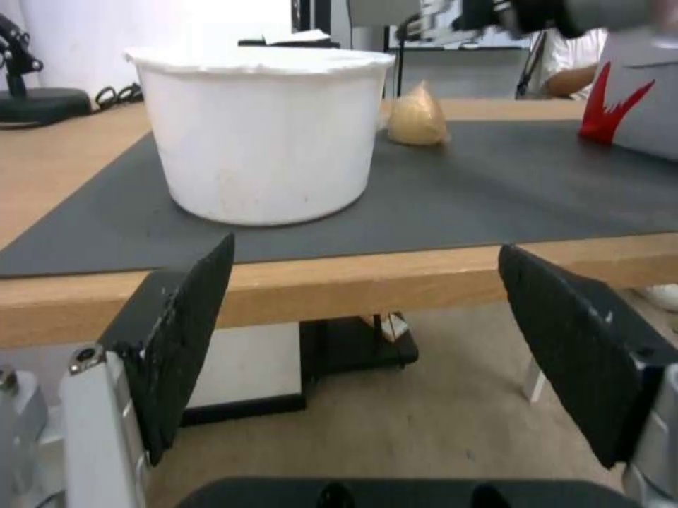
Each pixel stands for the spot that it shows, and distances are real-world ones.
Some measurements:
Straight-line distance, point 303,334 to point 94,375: 124.2cm.
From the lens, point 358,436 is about 109.2cm away.
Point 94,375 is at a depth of 7.0cm.
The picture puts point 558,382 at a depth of 9.8cm.
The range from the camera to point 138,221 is 29.6cm.
